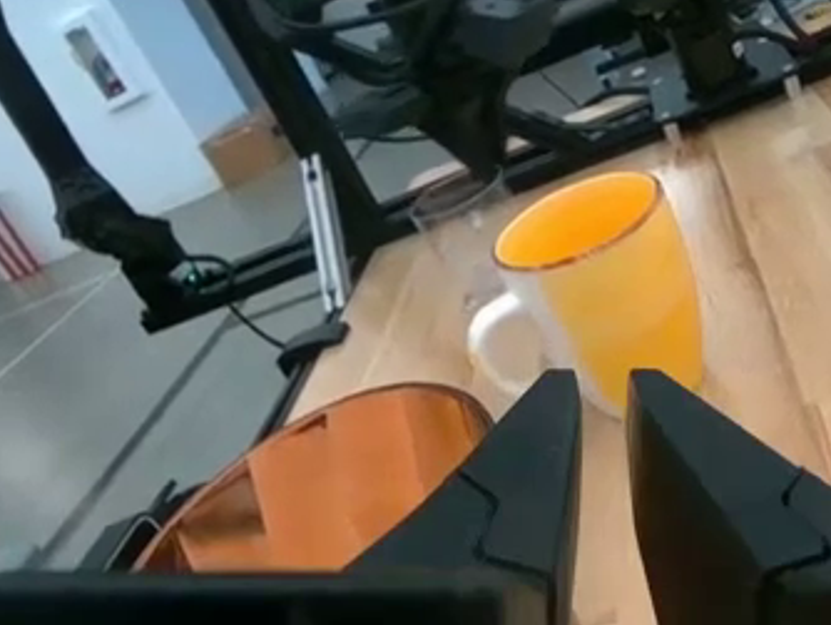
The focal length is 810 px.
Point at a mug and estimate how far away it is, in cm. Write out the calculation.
Pixel: (588, 252)
Edges: (469, 342), (689, 268)
Size in pixels = √((689 - 469)² + (342 - 268)²) = 232 px
Physical size ≈ 10.8 cm
Depth = focal length · physical size / size in pixels = 810 · 10.8 / 232 = 37.7 cm
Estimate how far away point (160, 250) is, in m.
0.836
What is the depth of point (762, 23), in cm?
72.3
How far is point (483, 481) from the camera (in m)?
0.073
